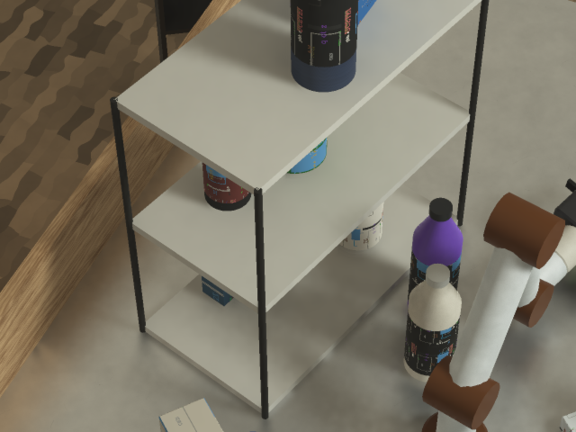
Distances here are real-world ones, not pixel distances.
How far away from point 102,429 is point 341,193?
1.431 feet

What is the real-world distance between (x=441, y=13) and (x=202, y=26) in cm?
54.6

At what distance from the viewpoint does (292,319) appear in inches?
84.42

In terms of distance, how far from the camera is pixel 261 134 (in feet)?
5.83

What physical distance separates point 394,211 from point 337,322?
219 mm

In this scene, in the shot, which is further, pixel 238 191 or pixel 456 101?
pixel 456 101

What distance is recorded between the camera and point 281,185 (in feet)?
6.61

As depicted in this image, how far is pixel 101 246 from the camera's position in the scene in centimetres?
223.5

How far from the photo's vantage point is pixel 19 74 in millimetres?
3644

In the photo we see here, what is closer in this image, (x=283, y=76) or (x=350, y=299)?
(x=283, y=76)

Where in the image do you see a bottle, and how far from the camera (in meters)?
(431, 322), 1.990 meters

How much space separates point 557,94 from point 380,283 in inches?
18.86

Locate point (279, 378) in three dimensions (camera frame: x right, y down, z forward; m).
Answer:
(-0.011, 0.214, 2.080)

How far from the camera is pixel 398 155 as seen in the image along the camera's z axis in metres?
2.05

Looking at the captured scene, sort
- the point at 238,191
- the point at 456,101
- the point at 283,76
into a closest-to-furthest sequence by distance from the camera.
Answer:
the point at 283,76
the point at 238,191
the point at 456,101

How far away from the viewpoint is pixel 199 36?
1.88 meters

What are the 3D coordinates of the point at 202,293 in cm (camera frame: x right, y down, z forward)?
(-11.7, 10.7, 217.4)

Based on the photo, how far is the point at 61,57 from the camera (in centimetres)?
368.0
